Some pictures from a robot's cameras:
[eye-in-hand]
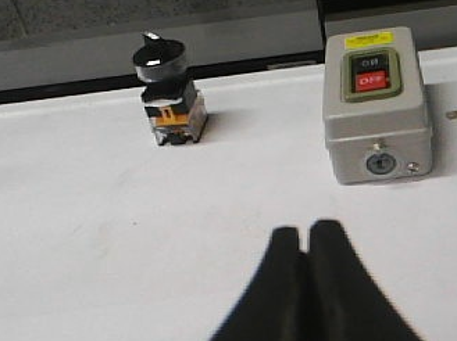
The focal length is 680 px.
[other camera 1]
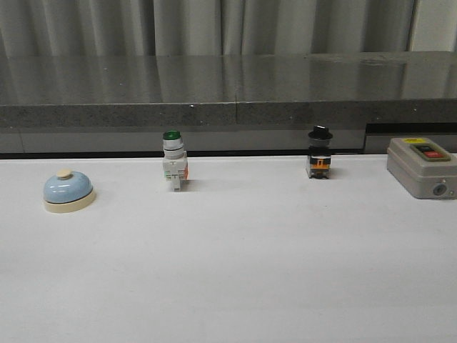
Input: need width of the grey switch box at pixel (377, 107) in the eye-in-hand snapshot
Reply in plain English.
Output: About 58 millimeters.
